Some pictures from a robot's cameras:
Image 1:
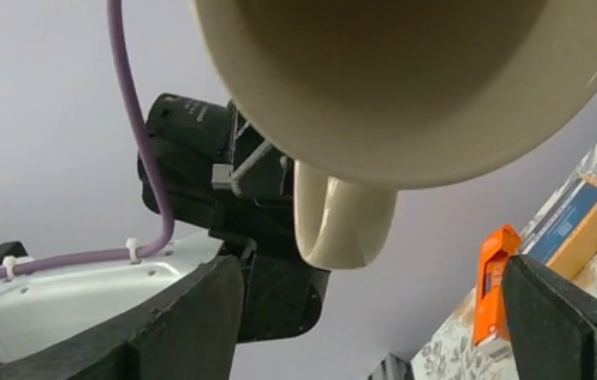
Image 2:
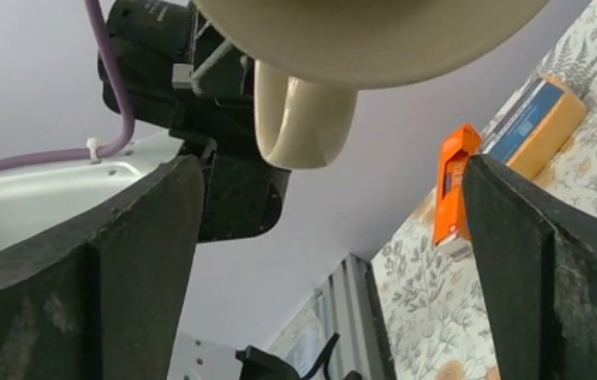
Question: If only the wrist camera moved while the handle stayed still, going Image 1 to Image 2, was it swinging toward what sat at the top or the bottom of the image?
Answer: The bottom.

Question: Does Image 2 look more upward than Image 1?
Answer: No.

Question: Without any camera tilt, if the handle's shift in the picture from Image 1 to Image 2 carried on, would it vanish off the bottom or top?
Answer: Top.

